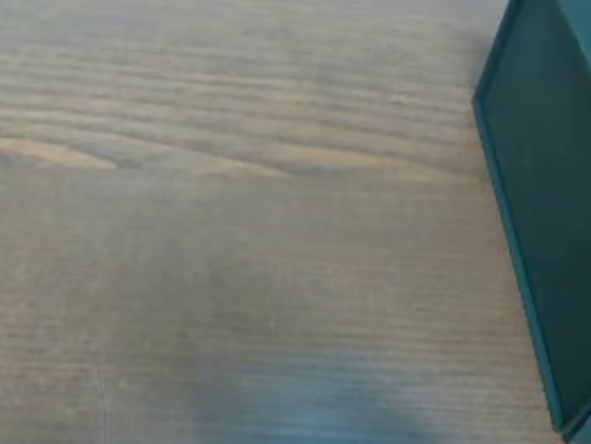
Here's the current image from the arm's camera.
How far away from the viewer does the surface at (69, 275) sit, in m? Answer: 0.269 metres
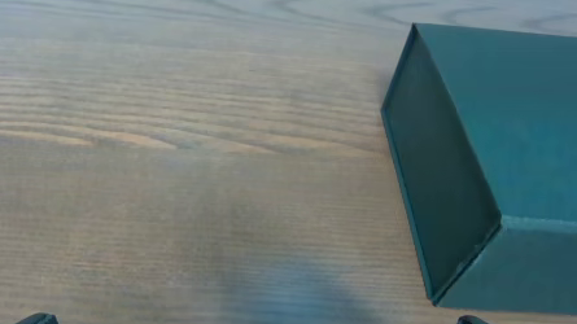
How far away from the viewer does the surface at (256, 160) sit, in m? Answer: 0.312 metres
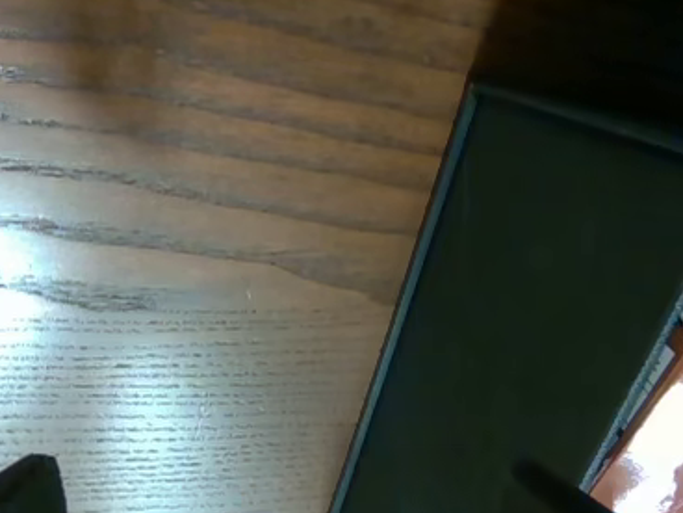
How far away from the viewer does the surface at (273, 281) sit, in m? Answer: 0.174 metres
